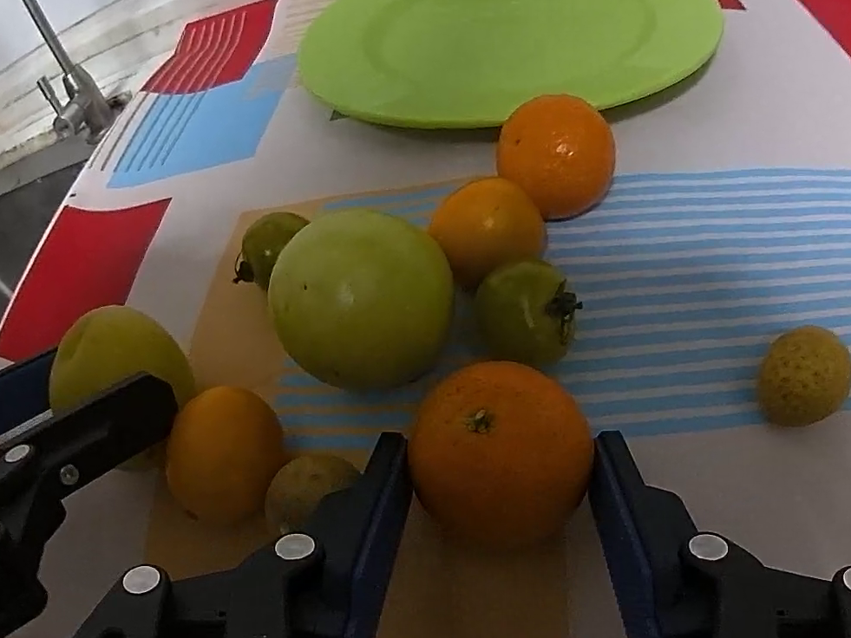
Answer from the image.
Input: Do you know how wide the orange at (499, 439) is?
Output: 3.8 centimetres.
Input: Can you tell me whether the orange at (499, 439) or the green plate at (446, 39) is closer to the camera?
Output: The orange.
